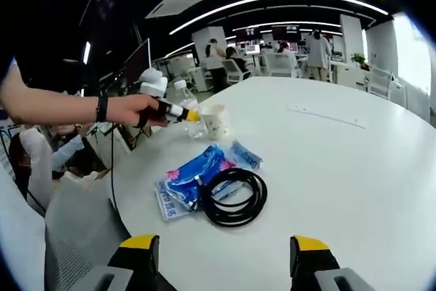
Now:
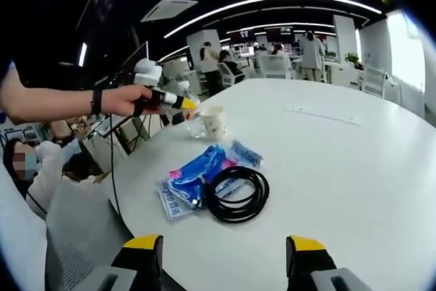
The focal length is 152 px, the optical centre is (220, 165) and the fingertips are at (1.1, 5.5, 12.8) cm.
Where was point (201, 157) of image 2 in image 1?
[199, 157]
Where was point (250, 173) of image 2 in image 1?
[248, 176]
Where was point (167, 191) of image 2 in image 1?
[164, 191]
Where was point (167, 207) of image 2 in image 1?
[163, 207]
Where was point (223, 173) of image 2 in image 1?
[221, 174]
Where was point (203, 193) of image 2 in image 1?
[200, 195]
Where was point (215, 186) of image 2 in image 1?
[212, 188]
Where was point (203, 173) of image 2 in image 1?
[200, 175]
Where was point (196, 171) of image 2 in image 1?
[193, 172]
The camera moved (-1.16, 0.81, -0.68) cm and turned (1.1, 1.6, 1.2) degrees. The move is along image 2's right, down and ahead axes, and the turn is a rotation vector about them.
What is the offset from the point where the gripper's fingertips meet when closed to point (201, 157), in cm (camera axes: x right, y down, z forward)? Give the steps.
In image 1: (199, 157)
Lens distortion: small
With the camera's turn undone = (199, 157) rotated by (-1.1, -1.6, -1.2) degrees = (195, 160)
Shift in x = 195 - 201 = -6 px, too small to triangulate
Depth ≈ 34.7 cm
Right of the camera ≈ -4.5 cm
Down from the camera ≈ -1.8 cm
Offset = (right, down, depth) - fingertips = (-4.5, -1.8, 34.7) - (1.1, 5.5, 12.8) = (-5.6, -7.3, 21.9) cm
Is that point where the fingertips would close? no
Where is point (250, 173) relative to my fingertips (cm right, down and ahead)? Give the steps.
In image 1: (248, 176)
Lens distortion: small
With the camera's turn undone = (248, 176) rotated by (-1.1, -1.6, -1.2) degrees = (244, 178)
Shift in x = 244 - 250 = -6 px, too small to triangulate
Depth ≈ 27.6 cm
Right of the camera ≈ 5.4 cm
Down from the camera ≈ 1.6 cm
Offset = (right, down, depth) - fingertips = (5.4, 1.6, 27.6) - (1.1, 5.5, 12.8) = (4.3, -3.9, 14.8) cm
Is that point where the fingertips would close? no
